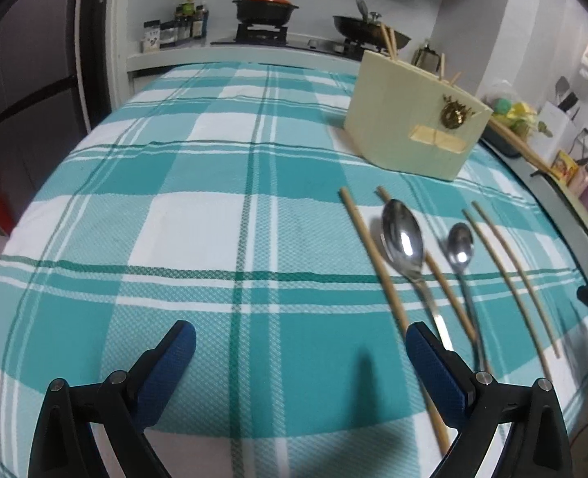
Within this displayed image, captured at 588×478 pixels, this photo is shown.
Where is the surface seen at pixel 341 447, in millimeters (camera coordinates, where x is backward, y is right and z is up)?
(-92, 23, -103)

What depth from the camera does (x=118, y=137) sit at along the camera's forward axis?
249 millimetres

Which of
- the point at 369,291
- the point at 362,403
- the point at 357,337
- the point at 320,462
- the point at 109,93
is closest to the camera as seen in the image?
the point at 320,462

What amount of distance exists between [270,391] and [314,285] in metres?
0.071

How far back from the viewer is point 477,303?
16.6 cm

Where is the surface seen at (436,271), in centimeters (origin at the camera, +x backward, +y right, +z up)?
(-17.8, 11.3, -2.4)

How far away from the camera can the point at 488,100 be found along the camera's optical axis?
0.680m

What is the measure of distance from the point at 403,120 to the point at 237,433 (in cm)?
29.5

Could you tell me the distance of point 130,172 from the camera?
20.7 cm

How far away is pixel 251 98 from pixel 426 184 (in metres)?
0.299

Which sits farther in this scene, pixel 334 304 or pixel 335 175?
pixel 335 175

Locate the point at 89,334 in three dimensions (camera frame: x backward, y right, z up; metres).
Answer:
(-0.106, -0.122, -0.054)

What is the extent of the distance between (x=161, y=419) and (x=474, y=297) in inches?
9.35

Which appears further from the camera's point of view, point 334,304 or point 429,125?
point 429,125

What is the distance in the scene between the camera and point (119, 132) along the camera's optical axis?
0.257m

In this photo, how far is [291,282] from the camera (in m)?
0.156

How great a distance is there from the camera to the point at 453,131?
235mm

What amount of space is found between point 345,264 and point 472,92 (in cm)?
109.5

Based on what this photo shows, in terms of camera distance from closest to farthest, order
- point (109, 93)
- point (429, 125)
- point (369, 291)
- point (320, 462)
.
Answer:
1. point (320, 462)
2. point (369, 291)
3. point (429, 125)
4. point (109, 93)

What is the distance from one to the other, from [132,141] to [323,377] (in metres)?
0.314

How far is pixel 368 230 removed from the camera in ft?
0.655

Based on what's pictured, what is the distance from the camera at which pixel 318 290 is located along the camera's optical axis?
155mm

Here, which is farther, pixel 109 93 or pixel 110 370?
pixel 109 93
